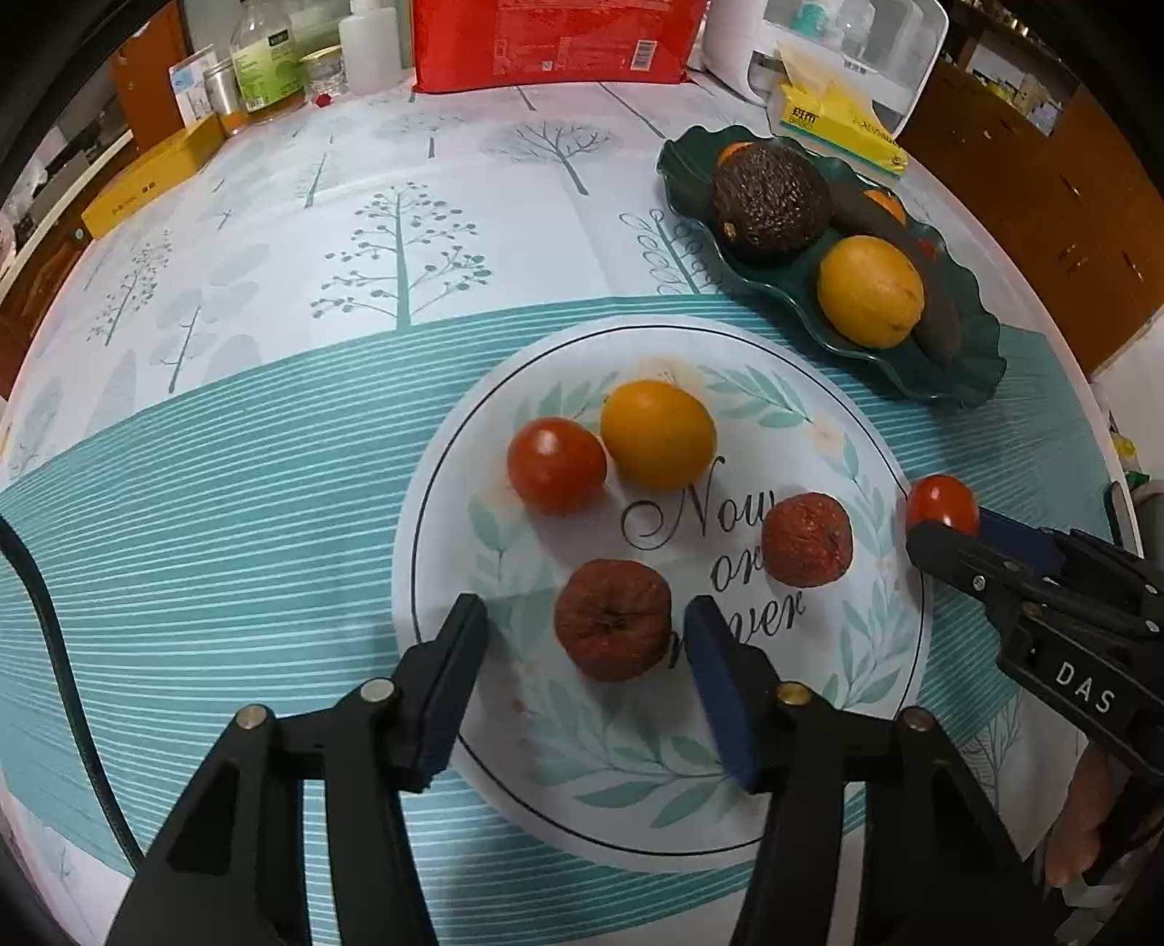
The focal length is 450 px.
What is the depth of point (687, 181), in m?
0.19
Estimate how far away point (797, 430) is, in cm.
16.0
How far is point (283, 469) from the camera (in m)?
0.14
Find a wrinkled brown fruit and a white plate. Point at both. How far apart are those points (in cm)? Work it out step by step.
Wrinkled brown fruit: pixel (613, 619), depth ≈ 10.3 cm
White plate: pixel (716, 821), depth ≈ 10.6 cm
Gap in the image plane ≈ 7.9 cm
Depth gap = 10.6 − 10.3 = 0.3 cm
Straight-line distance = √(gap in the image plane² + depth gap²) = √(7.9² + 0.3²) = 7.9 cm
